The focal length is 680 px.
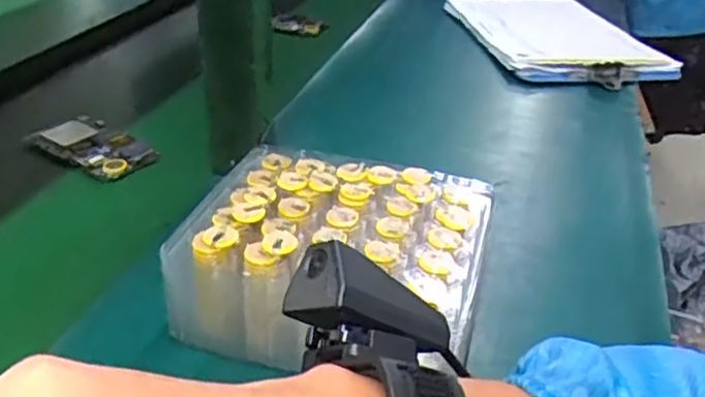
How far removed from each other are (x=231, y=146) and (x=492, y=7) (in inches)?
22.49

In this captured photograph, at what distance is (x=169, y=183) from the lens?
557 millimetres

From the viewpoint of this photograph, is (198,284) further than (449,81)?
No

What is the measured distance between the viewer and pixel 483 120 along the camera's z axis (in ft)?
2.351

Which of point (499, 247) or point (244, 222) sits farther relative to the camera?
point (499, 247)

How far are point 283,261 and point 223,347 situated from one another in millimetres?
62

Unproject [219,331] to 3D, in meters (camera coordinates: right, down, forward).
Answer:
(-0.074, 0.074, 0.382)

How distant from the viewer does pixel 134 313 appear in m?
0.415

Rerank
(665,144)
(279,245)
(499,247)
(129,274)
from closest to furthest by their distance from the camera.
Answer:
1. (279,245)
2. (129,274)
3. (499,247)
4. (665,144)

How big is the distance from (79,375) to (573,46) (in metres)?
0.943

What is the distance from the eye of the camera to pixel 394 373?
230 mm

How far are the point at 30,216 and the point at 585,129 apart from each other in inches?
20.12

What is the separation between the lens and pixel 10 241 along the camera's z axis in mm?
495

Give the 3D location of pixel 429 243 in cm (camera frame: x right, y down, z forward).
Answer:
(4.5, 2.6, 39.6)

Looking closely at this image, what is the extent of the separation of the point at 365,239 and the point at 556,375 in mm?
143

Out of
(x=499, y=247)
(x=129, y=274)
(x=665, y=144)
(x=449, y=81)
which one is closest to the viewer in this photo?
(x=129, y=274)

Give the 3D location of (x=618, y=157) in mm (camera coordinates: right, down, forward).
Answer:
(252, -39, 647)

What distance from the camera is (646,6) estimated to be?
1773 mm

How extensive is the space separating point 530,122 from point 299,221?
1.217 feet

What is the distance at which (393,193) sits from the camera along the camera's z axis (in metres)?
0.435

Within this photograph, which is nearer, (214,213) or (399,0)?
(214,213)

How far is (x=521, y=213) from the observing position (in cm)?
54.4

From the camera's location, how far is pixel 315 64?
0.895m
